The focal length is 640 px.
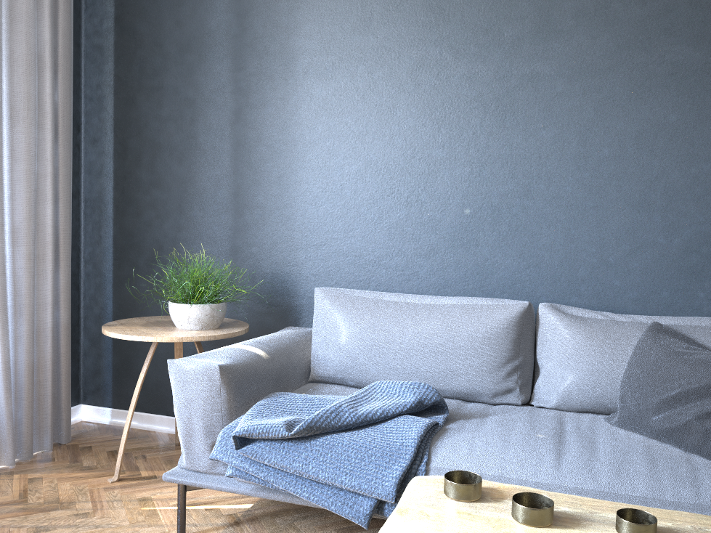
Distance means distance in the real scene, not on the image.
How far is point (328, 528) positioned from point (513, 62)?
1.92 m

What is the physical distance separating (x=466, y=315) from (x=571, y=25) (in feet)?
4.01

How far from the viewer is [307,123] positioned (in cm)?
290

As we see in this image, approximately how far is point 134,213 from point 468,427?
2.02 m

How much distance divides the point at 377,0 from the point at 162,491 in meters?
2.20

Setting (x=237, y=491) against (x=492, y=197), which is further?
(x=492, y=197)

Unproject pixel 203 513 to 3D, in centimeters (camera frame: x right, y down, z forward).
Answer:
(-55, 89, 232)

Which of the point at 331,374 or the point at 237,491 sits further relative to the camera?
the point at 331,374

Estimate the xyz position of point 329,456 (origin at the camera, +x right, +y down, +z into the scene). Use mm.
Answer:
(-77, 560, 1894)

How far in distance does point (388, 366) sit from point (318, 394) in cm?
28

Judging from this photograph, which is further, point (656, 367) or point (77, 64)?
point (77, 64)

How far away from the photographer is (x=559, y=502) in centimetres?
118

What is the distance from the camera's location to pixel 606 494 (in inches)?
66.8

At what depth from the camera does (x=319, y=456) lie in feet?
6.22

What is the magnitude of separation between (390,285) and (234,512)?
1108 mm

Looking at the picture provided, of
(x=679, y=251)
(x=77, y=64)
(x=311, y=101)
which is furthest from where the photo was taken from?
(x=77, y=64)

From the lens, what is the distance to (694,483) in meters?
1.70

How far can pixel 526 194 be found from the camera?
8.57 ft

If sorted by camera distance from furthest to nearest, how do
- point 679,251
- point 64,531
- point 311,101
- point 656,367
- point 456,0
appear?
point 311,101 > point 456,0 > point 679,251 > point 64,531 > point 656,367

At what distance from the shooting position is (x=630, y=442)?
6.32ft

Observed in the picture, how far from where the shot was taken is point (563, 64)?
254cm

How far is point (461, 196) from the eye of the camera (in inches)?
106

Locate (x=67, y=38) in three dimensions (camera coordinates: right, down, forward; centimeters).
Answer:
(-128, -101, 288)
